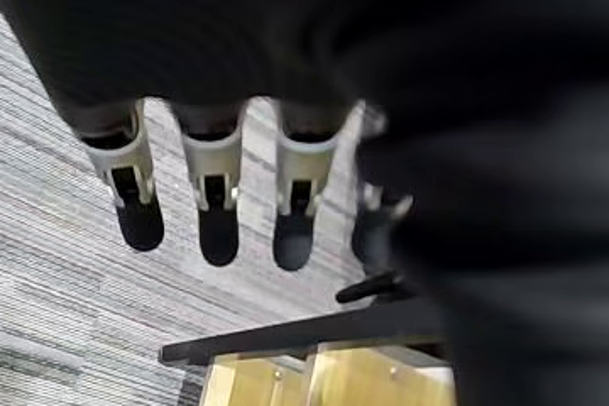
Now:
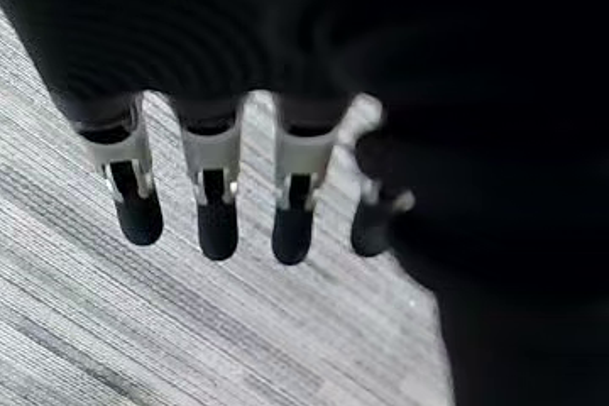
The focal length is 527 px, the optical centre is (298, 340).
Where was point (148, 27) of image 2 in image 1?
on the gripper
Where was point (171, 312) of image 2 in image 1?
out of view
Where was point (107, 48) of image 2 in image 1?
on the gripper
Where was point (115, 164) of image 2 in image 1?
on the gripper
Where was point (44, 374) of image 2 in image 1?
out of view
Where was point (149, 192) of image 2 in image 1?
on the gripper
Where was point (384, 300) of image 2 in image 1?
hidden
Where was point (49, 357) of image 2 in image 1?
out of view
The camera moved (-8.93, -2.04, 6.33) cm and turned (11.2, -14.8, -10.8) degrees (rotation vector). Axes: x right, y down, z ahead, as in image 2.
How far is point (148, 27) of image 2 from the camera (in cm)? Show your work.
In image 1: it moves with the camera, so can't triangulate
Depth by eye ≈ 6.3 cm
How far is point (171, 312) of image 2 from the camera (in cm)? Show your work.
In image 1: out of view, so can't triangulate
Depth by eye ≈ 56.6 cm
